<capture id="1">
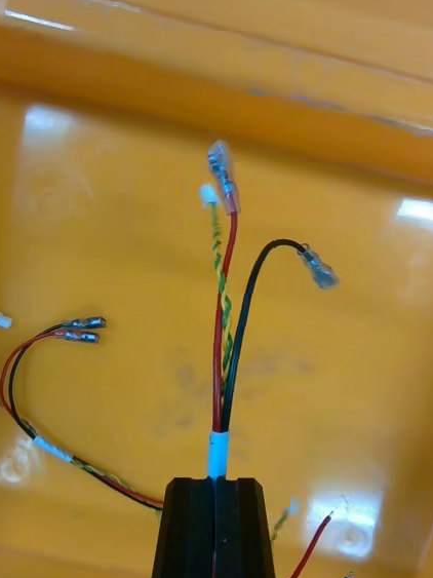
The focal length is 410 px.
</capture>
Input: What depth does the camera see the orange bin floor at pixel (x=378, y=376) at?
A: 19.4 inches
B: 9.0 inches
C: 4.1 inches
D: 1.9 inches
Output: B
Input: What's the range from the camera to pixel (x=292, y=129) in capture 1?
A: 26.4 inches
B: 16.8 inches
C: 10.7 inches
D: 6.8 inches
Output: D
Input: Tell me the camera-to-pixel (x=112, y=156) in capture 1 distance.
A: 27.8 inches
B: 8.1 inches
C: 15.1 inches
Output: B
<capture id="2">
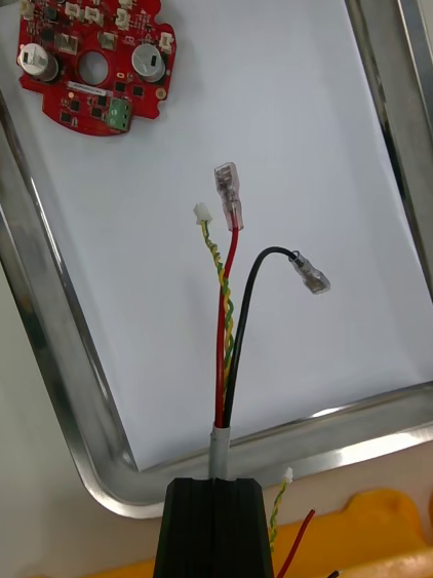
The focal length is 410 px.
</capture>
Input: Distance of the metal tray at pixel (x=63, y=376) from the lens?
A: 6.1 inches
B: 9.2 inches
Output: B
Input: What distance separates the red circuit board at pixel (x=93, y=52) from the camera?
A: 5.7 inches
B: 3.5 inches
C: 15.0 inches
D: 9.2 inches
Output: D
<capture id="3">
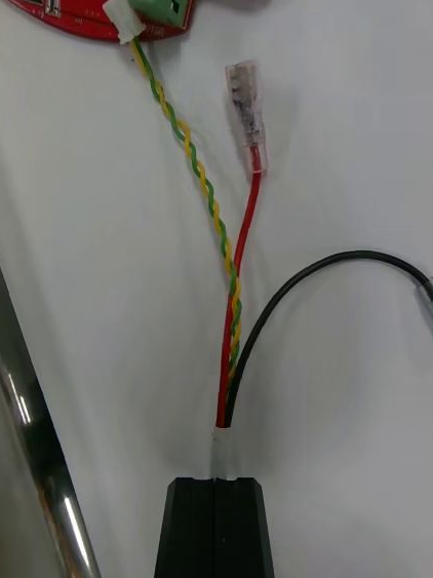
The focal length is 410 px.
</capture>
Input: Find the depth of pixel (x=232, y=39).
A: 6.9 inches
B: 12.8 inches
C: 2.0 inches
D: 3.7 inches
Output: D
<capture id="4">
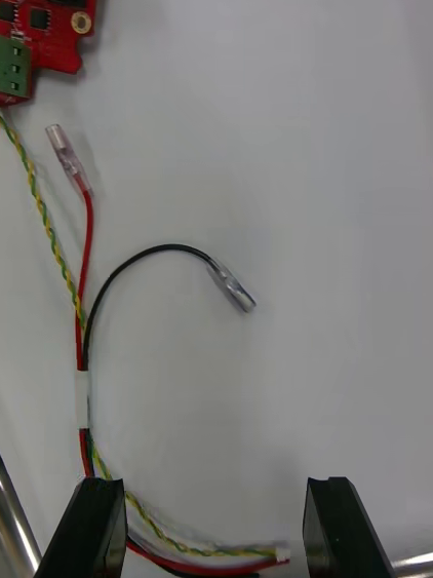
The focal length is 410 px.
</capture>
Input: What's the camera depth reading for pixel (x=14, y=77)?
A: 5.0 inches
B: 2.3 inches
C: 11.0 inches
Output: A
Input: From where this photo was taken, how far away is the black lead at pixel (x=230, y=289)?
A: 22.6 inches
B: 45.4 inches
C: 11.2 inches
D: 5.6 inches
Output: D
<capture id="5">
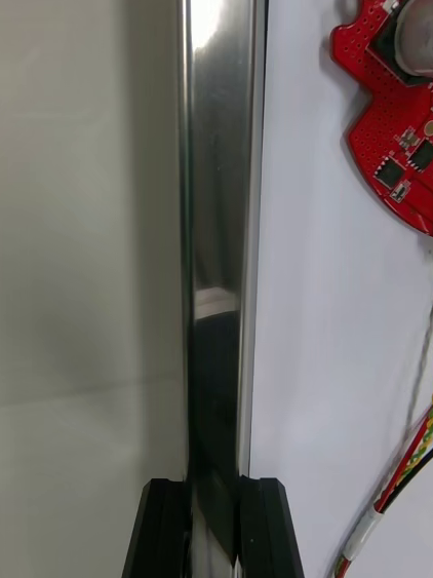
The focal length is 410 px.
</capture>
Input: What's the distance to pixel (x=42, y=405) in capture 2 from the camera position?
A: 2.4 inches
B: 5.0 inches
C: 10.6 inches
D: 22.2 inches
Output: C
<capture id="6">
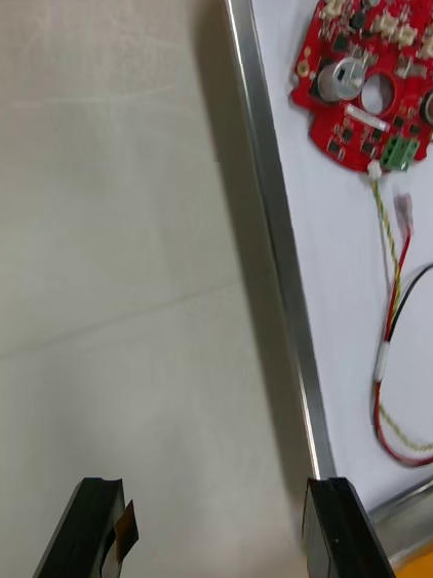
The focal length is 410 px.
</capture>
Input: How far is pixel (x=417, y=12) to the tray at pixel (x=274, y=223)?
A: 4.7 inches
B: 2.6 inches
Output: A
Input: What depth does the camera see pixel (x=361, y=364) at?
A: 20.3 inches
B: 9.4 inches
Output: B
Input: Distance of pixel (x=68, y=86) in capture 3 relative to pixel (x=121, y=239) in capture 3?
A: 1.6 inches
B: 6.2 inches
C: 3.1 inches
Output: A
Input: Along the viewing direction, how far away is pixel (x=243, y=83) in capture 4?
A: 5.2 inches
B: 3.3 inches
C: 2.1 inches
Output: A
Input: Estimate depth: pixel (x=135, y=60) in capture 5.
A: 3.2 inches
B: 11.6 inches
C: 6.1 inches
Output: A
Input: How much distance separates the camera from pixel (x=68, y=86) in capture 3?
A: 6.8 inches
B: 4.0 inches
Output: B
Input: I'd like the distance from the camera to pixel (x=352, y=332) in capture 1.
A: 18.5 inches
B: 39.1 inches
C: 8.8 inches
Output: C
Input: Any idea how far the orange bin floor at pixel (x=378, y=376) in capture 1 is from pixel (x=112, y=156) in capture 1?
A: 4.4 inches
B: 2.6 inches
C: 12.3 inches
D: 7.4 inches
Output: D
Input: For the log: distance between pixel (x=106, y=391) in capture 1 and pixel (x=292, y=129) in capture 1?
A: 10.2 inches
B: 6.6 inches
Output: B
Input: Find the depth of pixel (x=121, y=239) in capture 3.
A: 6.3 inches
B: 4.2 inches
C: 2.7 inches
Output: B
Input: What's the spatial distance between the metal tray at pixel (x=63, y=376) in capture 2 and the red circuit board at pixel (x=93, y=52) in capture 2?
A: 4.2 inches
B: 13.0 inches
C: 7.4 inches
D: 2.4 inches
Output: C
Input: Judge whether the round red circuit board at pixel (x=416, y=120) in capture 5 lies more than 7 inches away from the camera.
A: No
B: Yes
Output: A
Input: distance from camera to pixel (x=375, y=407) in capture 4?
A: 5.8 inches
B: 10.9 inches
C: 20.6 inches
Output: A
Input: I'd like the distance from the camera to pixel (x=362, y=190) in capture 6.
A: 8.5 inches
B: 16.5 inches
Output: A
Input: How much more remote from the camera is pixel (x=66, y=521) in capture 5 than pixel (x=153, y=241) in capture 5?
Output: 0.8 inches
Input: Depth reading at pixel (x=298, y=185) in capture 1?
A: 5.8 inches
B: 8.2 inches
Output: B
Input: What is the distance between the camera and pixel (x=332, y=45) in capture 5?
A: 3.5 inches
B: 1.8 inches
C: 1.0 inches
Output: A
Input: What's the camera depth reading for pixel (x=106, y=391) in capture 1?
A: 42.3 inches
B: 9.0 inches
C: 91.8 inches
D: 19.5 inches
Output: B
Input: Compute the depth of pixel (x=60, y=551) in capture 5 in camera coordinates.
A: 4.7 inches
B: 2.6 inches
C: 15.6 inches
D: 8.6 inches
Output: A
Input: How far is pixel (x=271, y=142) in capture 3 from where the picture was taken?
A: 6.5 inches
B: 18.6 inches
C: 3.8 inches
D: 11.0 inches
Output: C
